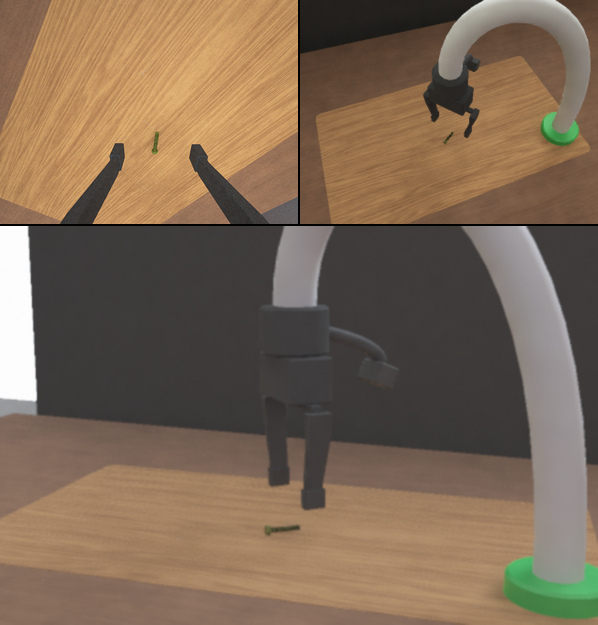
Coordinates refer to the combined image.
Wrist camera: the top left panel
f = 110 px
### How far off are the gripper fingertips from the bolt (centimetres)?
3.5 cm.

